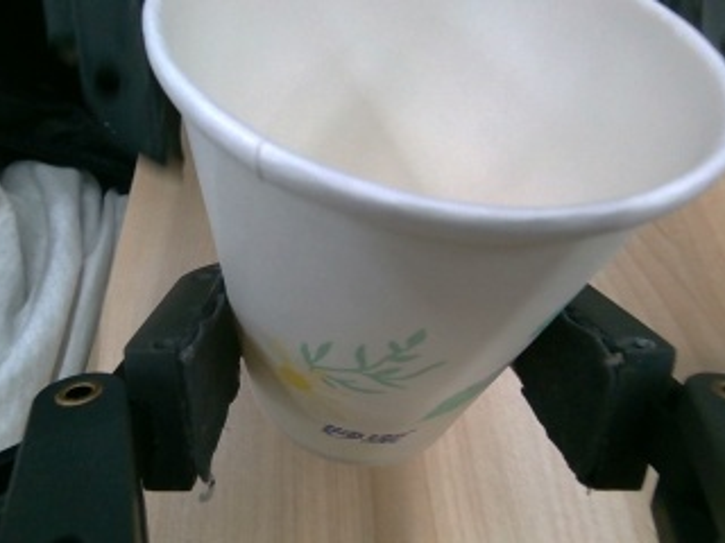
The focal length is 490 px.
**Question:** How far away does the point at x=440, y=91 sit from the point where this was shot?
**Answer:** 0.085 m.

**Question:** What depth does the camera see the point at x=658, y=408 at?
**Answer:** 0.072 m.

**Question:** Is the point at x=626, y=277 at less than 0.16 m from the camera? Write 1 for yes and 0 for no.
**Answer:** 0

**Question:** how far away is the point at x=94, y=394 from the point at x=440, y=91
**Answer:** 0.071 m.

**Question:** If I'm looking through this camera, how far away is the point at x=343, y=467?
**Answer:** 0.180 m.

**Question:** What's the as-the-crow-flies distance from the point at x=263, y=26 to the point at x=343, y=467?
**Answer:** 0.152 m.

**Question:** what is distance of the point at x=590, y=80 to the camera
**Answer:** 0.072 m.

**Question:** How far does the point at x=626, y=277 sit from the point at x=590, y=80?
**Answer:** 0.168 m.

